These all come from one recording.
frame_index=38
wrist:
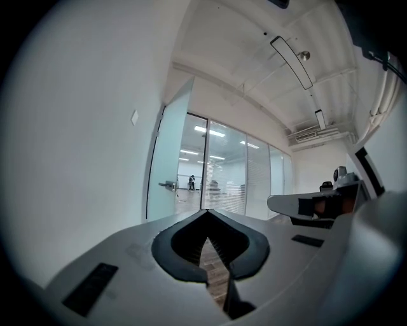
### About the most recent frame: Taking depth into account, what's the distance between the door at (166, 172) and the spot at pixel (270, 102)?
My estimate is 3.26 m.

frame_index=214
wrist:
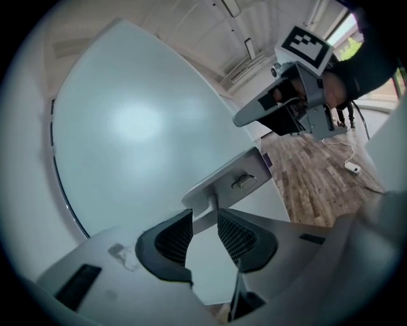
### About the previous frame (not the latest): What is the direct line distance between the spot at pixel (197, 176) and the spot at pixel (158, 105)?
Roughly 1.27 m in a straight line.

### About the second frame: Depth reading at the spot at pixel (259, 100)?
It's 0.11 m away.

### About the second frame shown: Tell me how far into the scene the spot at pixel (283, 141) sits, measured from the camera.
Depth: 2.40 m.

